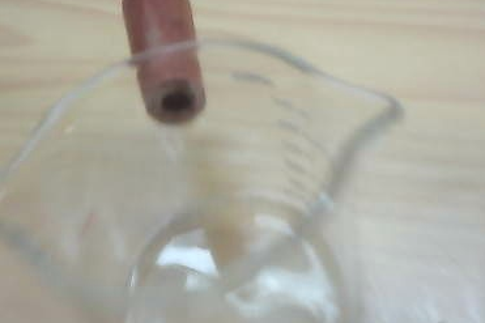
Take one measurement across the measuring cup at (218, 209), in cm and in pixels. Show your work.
Real size: about 9.4 cm
Edges: (113, 317), (341, 83)
Size in pixels = sqrt((341 - 113)^2 + (317 - 83)^2) = 327 px
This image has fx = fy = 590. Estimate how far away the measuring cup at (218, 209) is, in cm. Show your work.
Depth = focal length * real size / size in pixels = 590 * 9.4 / 327 = 17.0 cm
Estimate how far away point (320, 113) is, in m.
0.178
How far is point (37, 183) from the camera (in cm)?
17.6
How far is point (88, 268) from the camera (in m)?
0.152
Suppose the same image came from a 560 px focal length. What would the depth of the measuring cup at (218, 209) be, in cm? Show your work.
Depth = focal length * real size / size in pixels = 560 * 9.4 / 327 = 16.1 cm
